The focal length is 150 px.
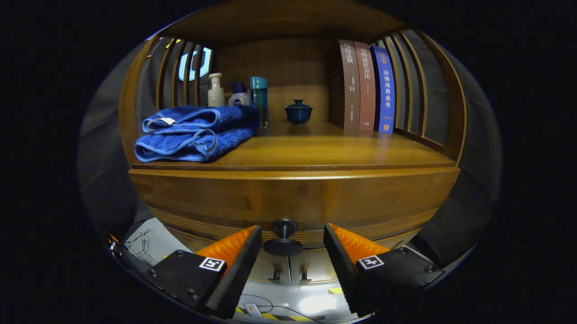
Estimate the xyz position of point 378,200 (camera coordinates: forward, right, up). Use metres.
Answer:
(0.123, 0.084, -0.036)

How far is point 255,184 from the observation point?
0.386 feet

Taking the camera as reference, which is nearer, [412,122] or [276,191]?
[276,191]

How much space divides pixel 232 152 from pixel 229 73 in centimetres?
41.5

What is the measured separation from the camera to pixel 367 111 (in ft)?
0.863

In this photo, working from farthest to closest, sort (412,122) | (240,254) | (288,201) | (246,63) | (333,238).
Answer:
(246,63) → (412,122) → (288,201) → (333,238) → (240,254)

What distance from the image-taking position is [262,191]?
0.120 m

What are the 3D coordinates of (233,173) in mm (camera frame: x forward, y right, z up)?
(125, -52, -5)

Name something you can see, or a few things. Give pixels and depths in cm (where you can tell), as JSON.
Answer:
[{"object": "dark cap", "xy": [238, 87], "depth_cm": 29.9}, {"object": "drawer knob", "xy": [284, 238]}, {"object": "tall translucent teal bottle", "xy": [258, 101], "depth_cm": 29.3}, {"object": "folded blue terry towel", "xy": [195, 136], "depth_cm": 12.5}, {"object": "counter", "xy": [324, 150], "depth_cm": 16.5}, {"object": "cream pump bottle", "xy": [216, 90], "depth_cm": 28.2}]

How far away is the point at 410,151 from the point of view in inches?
6.47

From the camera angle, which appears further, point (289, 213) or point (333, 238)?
point (289, 213)

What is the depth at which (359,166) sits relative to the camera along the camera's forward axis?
125mm

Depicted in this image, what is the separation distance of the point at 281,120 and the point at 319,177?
336 mm

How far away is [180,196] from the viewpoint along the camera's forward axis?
4.99 inches

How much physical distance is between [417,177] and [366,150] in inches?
3.00

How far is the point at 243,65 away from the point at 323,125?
1.172 ft

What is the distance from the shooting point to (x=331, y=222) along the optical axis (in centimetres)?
13.4

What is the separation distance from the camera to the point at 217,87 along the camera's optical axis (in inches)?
11.09
